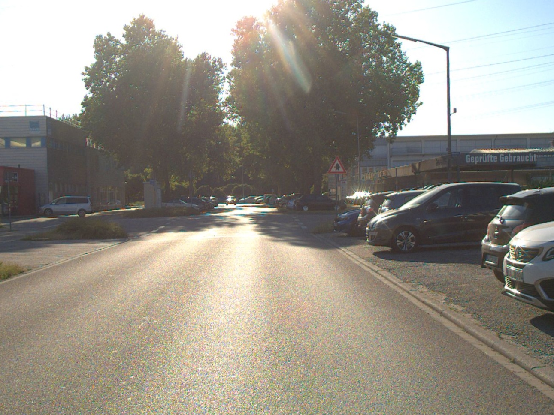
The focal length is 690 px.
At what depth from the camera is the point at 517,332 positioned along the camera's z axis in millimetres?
7792

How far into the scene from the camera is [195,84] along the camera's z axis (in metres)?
71.9

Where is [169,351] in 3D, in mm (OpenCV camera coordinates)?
(-1093, 1396, 7077)

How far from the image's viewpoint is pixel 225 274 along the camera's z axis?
553 inches

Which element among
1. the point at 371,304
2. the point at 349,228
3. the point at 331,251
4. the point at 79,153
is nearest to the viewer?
the point at 371,304

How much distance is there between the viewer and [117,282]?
1309 centimetres

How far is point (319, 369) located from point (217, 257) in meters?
11.7

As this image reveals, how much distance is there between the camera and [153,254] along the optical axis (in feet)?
64.1

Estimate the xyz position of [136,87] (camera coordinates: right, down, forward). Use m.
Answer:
(-13.96, -11.37, 68.60)

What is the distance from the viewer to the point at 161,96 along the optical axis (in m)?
69.7

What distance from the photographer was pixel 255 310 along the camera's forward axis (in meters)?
9.53

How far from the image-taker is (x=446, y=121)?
114ft

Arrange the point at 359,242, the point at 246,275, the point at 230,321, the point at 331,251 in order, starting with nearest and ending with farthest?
the point at 230,321 < the point at 246,275 < the point at 331,251 < the point at 359,242

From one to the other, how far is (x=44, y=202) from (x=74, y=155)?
11298mm

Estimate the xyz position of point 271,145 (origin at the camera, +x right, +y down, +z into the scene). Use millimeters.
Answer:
(-546, -6102, 72040)

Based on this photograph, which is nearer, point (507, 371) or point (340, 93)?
point (507, 371)

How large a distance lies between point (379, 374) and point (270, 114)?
55.2 metres

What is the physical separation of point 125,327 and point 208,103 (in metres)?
64.7

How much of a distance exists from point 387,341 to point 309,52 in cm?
5670

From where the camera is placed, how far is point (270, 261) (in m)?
16.7

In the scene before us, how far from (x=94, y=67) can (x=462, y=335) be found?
67.8m

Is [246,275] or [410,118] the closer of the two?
[246,275]

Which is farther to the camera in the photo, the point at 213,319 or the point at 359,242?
the point at 359,242
